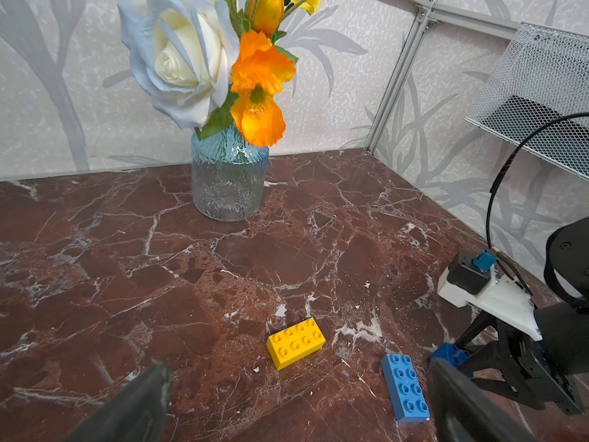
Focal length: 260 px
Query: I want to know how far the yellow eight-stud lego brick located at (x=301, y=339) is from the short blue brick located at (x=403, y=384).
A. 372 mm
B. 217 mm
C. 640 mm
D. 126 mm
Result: D
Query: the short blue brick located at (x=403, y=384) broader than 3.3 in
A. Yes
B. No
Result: B
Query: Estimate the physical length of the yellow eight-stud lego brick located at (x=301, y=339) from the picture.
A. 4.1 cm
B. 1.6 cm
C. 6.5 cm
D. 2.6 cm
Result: C
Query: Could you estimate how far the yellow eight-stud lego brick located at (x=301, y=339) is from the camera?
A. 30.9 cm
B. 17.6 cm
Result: A
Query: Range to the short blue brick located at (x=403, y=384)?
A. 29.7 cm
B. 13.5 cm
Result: A
